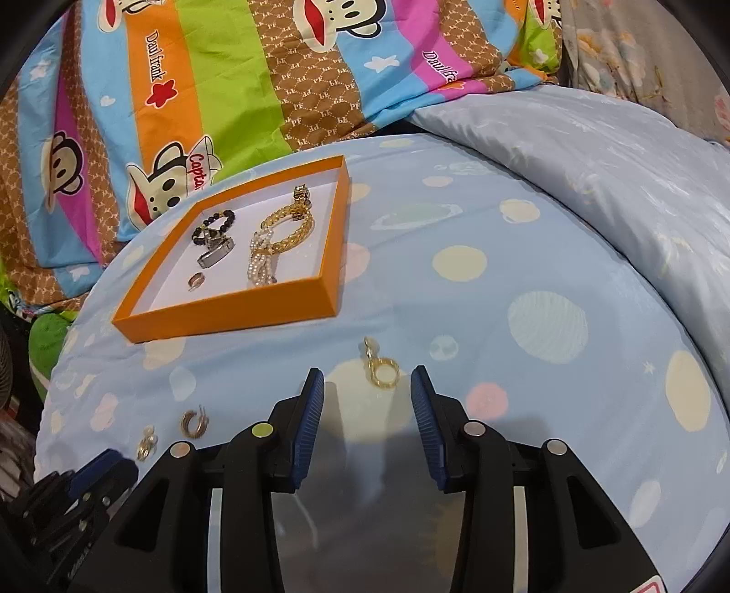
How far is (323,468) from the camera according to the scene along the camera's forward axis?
111mm

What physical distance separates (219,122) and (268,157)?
0.13 m

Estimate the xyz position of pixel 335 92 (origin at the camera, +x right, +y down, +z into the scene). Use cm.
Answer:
(-5.6, -37.6, 38.9)

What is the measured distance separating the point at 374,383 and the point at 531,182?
247 mm

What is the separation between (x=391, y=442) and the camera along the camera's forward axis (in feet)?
0.37

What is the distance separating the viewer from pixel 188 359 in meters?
0.17

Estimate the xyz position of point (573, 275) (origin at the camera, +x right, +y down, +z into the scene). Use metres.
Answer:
(0.135, -0.021, 0.148)

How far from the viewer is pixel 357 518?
9.4cm

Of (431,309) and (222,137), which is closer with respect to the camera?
(431,309)

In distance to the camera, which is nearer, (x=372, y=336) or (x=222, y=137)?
(x=372, y=336)

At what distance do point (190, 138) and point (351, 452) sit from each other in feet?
1.81

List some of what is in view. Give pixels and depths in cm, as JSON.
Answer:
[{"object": "clasp", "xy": [382, 367], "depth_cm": 13.9}]

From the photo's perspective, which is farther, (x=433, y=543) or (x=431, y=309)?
(x=431, y=309)

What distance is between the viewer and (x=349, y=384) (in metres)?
0.14

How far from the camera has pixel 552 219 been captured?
0.19m

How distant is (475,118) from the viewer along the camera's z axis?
0.30 meters

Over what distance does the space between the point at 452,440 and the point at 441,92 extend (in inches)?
21.43

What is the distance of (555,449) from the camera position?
62 millimetres
